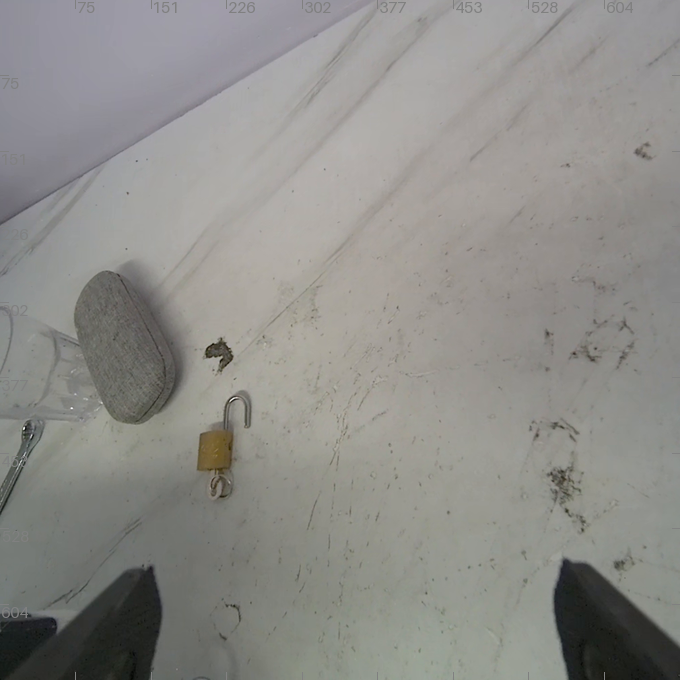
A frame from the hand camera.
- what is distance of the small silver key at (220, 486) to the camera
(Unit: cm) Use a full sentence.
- The distance between the lens and the small silver key at (220, 486) is 31.2 cm.
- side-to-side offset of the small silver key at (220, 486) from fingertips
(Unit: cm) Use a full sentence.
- The side-to-side move that centers the gripper on the small silver key at (220, 486) is 8.7 cm to the left.
